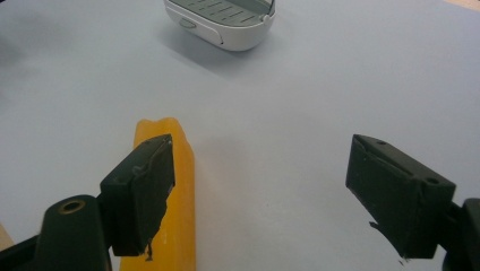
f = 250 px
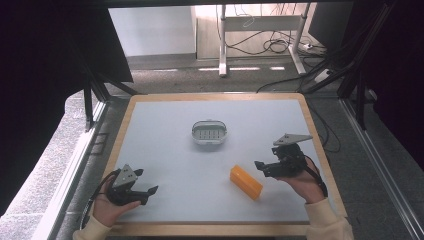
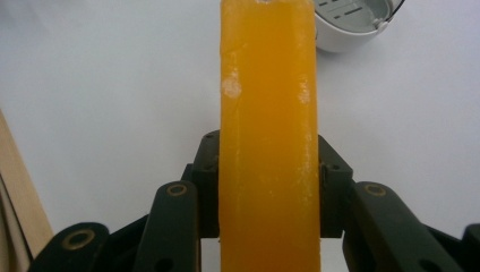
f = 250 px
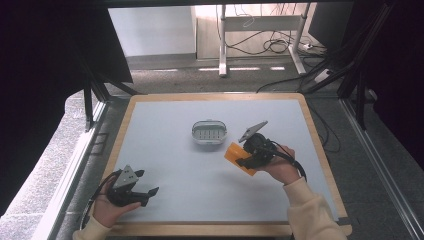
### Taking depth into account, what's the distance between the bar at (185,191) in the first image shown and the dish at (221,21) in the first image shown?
Looks like 7.1 inches.

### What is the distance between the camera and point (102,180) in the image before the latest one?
Roughly 7.9 inches from the viewpoint.

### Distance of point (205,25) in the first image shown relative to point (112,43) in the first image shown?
My estimate is 5.5 inches.

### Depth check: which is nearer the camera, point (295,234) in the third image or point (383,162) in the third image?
Pretty sure it's point (295,234) in the third image.

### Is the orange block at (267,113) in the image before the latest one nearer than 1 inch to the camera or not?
no

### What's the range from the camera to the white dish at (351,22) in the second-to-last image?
It's 7.6 inches away.

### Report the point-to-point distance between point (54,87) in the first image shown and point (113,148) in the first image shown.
They're about 4.8 inches apart.

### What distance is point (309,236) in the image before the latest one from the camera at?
2.9 inches from the camera.

